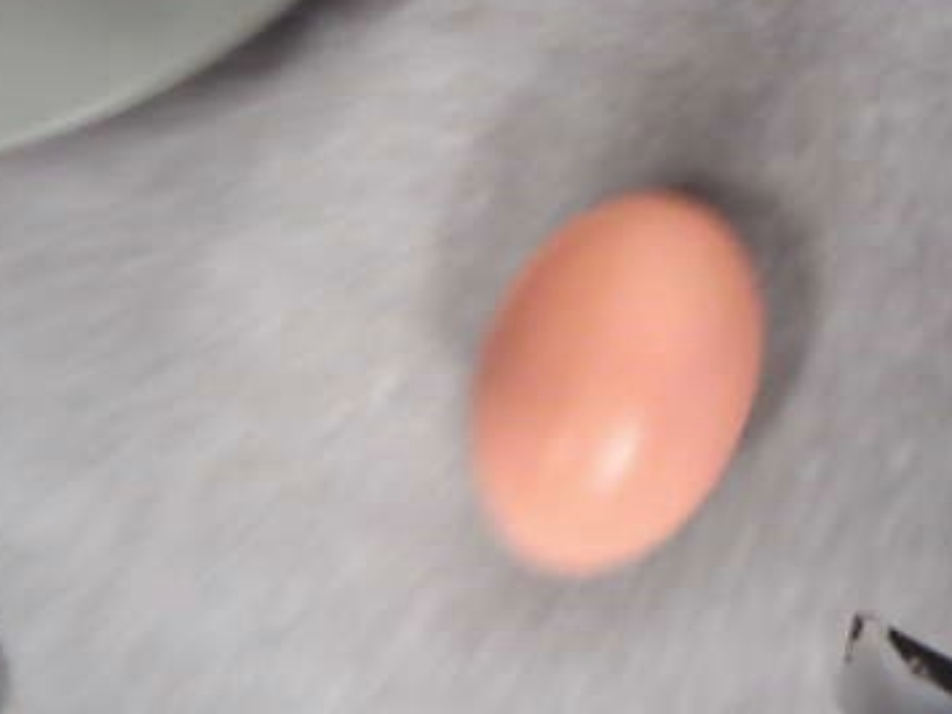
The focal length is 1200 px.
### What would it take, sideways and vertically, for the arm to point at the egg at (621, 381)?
right 28 mm and up 13 mm

